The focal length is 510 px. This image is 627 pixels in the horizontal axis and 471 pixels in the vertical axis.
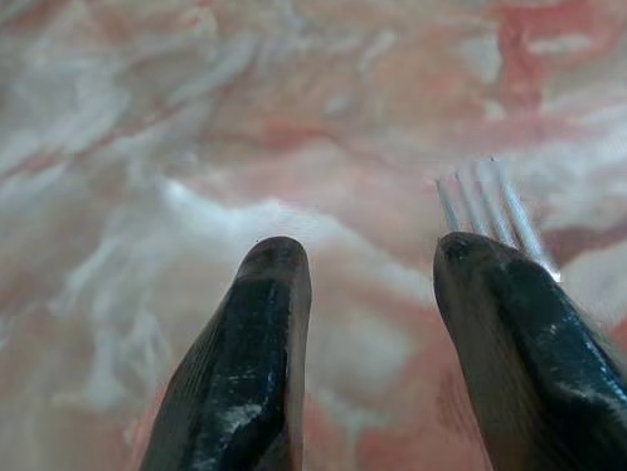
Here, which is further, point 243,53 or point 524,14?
point 243,53

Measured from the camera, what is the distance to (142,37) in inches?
13.64

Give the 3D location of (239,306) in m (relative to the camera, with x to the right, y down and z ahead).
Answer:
(-0.011, 0.010, 0.073)

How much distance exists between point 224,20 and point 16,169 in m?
0.16

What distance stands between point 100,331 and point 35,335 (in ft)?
0.11

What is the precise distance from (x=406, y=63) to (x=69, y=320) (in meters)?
0.19

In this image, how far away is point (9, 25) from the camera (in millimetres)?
454

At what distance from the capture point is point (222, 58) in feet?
0.96

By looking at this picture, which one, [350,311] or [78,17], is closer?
[350,311]

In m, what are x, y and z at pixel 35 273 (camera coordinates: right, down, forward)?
(-0.128, 0.018, 0.233)

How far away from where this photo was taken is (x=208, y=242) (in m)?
0.21

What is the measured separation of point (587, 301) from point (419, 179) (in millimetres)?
72

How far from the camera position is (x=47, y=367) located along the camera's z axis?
19.7 centimetres

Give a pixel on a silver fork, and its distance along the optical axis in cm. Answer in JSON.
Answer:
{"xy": [487, 203], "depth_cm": 17.4}

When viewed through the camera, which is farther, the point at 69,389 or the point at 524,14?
the point at 524,14

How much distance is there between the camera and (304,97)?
245 millimetres

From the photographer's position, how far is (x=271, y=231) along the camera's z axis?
0.656 feet

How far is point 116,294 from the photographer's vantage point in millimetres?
208
